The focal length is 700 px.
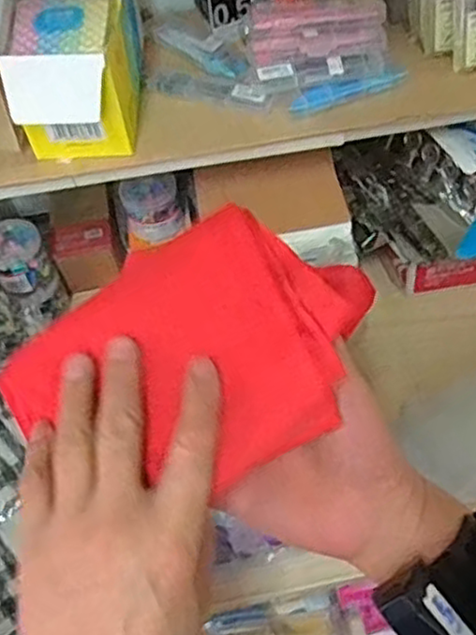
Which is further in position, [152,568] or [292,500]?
[292,500]

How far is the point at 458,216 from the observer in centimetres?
71.7

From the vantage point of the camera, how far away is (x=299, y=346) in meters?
0.361

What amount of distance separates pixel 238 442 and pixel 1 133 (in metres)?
0.421

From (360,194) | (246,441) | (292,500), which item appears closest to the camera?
(246,441)

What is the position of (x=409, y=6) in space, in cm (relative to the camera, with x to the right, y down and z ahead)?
(16.1, -29.2, 65.4)

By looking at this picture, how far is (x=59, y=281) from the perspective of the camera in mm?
786

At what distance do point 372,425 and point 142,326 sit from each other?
0.141 metres

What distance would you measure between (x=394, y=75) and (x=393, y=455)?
38.0 cm

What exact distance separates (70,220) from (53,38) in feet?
0.913

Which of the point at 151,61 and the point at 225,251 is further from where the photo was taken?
the point at 151,61

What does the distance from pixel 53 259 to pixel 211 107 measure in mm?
260

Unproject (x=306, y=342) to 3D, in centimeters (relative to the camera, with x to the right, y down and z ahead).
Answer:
(3.6, 1.3, 36.1)

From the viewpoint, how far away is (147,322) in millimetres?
400

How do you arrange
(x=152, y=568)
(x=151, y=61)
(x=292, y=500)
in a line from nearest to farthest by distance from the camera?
(x=152, y=568)
(x=292, y=500)
(x=151, y=61)

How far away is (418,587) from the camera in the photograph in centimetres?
35.1

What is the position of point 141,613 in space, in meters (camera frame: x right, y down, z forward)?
(-0.042, 0.131, 0.306)

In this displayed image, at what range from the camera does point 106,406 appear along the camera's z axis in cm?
35.5

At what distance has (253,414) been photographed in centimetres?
35.5

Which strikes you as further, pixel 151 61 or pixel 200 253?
pixel 151 61

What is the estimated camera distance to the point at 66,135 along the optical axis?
0.592 meters

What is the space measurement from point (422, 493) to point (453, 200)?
0.413 meters

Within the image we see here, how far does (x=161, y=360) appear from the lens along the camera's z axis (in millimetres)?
383
